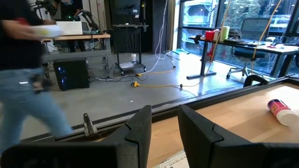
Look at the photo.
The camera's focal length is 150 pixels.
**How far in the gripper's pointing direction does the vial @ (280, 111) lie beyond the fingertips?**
25 cm

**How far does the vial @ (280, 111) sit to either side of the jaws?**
33 cm right

